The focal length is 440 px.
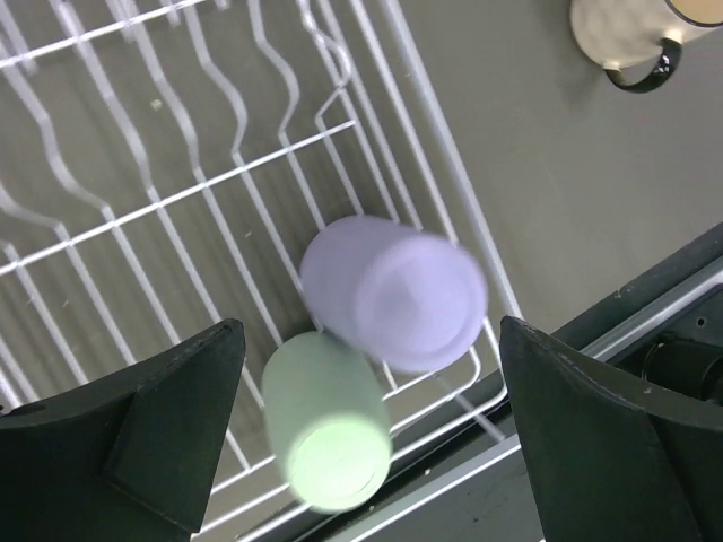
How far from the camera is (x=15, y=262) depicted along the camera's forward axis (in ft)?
0.912

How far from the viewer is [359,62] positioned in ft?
1.062

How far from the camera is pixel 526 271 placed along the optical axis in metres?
0.364

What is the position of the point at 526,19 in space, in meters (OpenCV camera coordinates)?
(0.127, -0.201, 0.348)

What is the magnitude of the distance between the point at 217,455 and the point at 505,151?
1.022 ft

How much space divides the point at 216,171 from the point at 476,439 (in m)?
0.293

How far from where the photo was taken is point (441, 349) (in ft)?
0.630

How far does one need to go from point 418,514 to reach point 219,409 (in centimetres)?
29.0

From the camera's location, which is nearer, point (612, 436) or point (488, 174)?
point (612, 436)

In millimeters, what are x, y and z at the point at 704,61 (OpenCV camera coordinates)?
(297, -185, 385)

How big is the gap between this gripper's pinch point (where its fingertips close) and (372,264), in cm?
4.2

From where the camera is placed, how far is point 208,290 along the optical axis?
306 mm

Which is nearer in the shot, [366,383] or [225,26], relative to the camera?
[366,383]

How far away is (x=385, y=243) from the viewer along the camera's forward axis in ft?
0.633

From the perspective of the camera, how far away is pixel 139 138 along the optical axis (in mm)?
293

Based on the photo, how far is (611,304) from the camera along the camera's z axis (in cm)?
38.7

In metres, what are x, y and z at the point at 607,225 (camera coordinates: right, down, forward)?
(0.207, -0.040, 0.377)

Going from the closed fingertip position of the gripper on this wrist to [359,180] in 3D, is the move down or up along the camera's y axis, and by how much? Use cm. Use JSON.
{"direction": "up", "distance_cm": 8.6}

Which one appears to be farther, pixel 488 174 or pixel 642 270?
pixel 642 270

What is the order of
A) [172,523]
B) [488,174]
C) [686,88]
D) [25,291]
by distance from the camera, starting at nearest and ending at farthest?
1. [172,523]
2. [25,291]
3. [488,174]
4. [686,88]

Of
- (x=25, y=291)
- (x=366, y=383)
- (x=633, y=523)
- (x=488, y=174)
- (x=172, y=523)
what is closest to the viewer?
(x=633, y=523)

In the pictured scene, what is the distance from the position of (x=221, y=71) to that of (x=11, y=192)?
0.156 metres

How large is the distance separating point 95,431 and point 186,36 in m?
0.299

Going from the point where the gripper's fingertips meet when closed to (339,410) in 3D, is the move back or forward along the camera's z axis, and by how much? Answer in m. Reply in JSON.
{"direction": "forward", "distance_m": 0.063}

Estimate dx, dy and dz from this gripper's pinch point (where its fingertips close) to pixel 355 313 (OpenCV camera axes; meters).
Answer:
(-0.006, -0.002, 0.036)

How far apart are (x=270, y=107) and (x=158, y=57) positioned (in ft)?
0.258

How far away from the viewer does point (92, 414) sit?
7.2 cm
